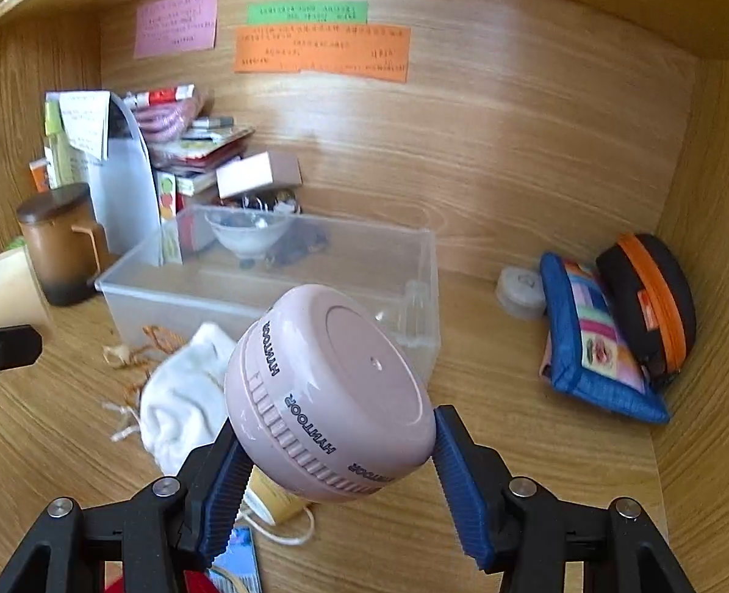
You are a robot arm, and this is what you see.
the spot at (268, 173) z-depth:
36.9 cm.
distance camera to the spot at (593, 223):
36.4 cm.
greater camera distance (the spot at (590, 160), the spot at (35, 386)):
The spot at (590, 160).
